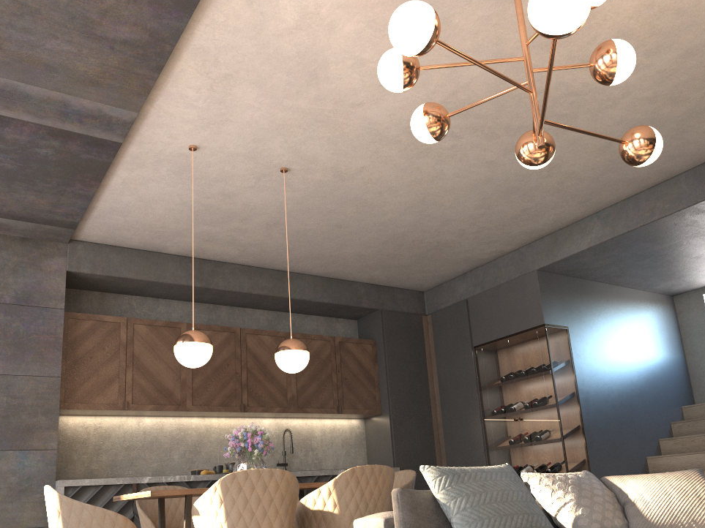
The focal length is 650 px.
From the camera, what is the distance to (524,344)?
651 cm

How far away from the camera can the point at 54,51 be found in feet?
11.4

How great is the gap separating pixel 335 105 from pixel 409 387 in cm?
401

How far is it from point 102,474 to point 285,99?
3.80m

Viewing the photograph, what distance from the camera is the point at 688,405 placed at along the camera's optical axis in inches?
280

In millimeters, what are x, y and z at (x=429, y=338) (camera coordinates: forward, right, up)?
(7710, 921, -891)

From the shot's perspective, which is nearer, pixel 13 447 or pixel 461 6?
pixel 461 6

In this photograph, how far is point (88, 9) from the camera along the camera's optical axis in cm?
322

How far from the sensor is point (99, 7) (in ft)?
10.5

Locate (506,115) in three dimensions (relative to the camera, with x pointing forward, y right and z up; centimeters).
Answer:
(442, 102, 98)

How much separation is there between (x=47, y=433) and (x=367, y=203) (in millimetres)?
3241

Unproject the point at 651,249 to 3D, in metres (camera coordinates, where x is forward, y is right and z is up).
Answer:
(6.18, 2.82, 0.14)

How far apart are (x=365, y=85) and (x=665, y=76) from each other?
186 centimetres

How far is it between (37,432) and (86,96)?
2.82 m

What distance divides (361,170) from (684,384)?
16.1 ft

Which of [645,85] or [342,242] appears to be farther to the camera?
[342,242]

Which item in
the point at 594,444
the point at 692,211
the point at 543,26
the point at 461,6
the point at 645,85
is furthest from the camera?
the point at 594,444

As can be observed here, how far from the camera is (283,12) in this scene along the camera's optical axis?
3.40 m

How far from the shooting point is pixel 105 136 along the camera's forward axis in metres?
4.23

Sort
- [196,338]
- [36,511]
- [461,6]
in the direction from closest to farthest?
[461,6] → [196,338] → [36,511]

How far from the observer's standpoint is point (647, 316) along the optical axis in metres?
7.37

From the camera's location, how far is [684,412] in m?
7.15

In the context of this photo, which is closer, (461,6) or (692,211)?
(461,6)
